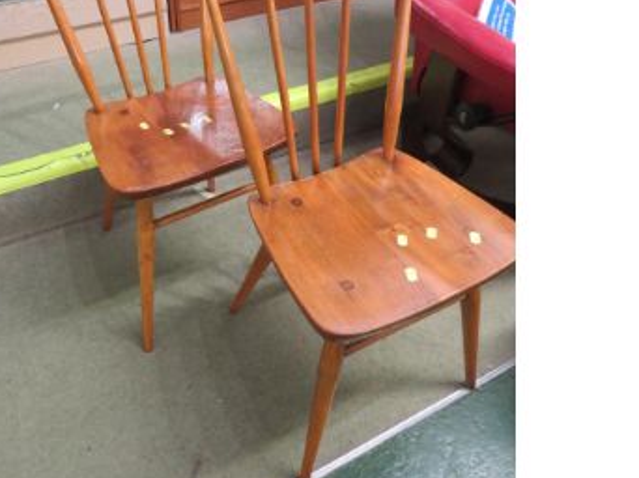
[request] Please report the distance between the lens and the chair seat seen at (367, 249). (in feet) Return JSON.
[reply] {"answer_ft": 3.4}
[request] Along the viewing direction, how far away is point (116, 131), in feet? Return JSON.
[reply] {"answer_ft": 4.2}
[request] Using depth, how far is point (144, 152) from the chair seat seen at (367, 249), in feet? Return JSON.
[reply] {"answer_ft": 1.4}
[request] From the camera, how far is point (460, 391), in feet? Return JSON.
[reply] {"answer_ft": 4.2}
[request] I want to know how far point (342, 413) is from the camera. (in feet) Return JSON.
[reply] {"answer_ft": 4.1}
